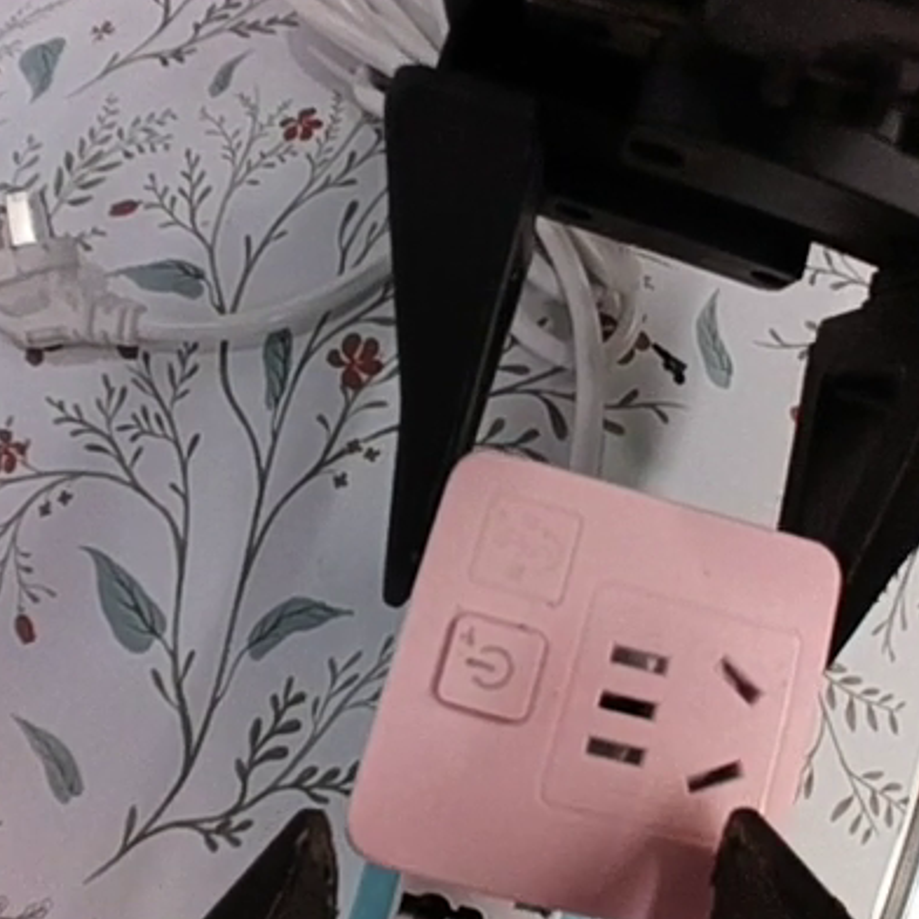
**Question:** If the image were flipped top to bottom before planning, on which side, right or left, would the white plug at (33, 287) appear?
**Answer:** left

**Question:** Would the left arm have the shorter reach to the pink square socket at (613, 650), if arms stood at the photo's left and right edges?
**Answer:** no

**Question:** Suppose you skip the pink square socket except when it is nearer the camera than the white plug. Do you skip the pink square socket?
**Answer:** no

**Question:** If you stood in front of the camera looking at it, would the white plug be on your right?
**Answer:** yes

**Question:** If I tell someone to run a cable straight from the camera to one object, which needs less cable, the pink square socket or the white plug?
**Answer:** the pink square socket

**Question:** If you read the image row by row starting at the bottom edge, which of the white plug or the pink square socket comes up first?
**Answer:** the pink square socket

